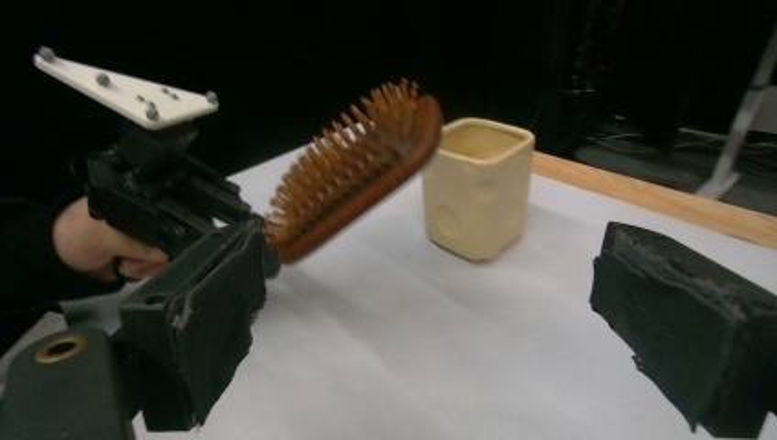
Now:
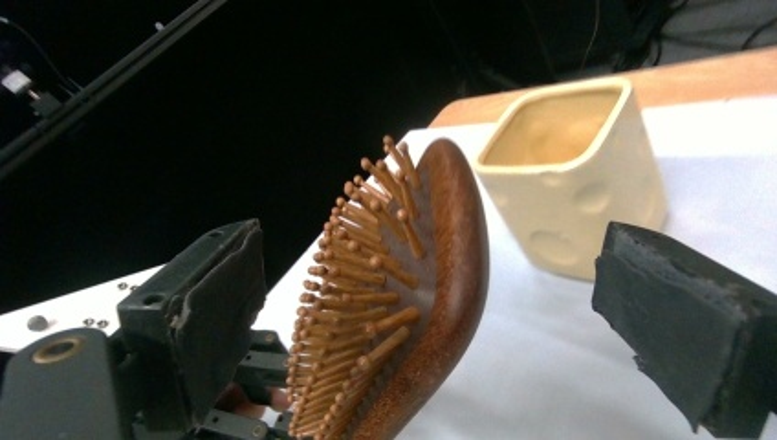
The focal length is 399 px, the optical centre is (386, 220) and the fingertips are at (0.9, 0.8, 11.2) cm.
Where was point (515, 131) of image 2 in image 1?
[456, 137]
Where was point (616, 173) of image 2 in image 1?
[505, 182]
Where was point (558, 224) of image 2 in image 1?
[458, 203]
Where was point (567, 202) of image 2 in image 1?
[470, 187]
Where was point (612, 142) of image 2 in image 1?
[510, 161]
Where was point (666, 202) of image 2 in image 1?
[523, 227]
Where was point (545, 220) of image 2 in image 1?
[451, 198]
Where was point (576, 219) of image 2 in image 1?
[471, 202]
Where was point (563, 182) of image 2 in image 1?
[474, 172]
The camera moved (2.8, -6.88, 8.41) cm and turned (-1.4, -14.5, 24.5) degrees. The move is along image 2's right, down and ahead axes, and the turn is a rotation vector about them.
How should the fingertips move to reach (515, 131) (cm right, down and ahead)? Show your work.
Match in image 1: (456, 137)
Lens distortion: small
Corrected for the turn = (456, 137) rotated by (1.4, 14.5, -24.5) degrees = (517, 75)
Parallax in y = 75 − 131 = -56 px
Pixels from centre = 75 − 220 = -145 px
Depth = (focal length × move down − pixels from centre × move ahead) / parallax = (399 × (-6.88) − (-145) × 8.41) / (-56) = (-2745.12 − (-1219.45)) / (-56) = -1525.67 / (-56) = 27.2 cm
Right of the camera = (x − centre x) × depth / focal length = (515 − 386) × 27.2 / 399 = 8.8 cm
Down from the camera = (y − centre y) × depth / focal length = (131 − 220) × 27.2 / 399 = -6.1 cm
From the fingertips = (right, down, depth) − fingertips = (8.8, -6.1, 27.2) − (0.9, 0.8, 11.2) = (7.9, -6.9, 16.0) cm
If I closed now, would that point be between the fingertips? no
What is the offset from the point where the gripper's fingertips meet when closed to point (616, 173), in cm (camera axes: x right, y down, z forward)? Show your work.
Match in image 1: (505, 182)
Lens distortion: small
Corrected for the turn = (505, 182) rotated by (1.4, 14.5, -24.5) degrees = (591, 93)
Parallax in y = 93 − 173 = -80 px
Pixels from centre = 93 − 220 = -127 px
Depth = (focal length × move down − pixels from centre × move ahead) / parallax = (399 × (-6.88) − (-127) × 8.41) / (-80) = (-2745.12 − (-1068.07)) / (-80) = -1677.05 / (-80) = 21.0 cm
Right of the camera = (x − centre x) × depth / focal length = (616 − 386) × 21.0 / 399 = 12.1 cm
Down from the camera = (y − centre y) × depth / focal length = (173 − 220) × 21.0 / 399 = -2.5 cm
From the fingertips = (right, down, depth) − fingertips = (12.1, -2.5, 21.0) − (0.9, 0.8, 11.2) = (11.2, -3.3, 9.8) cm
If I closed now, would that point be between the fingertips? no
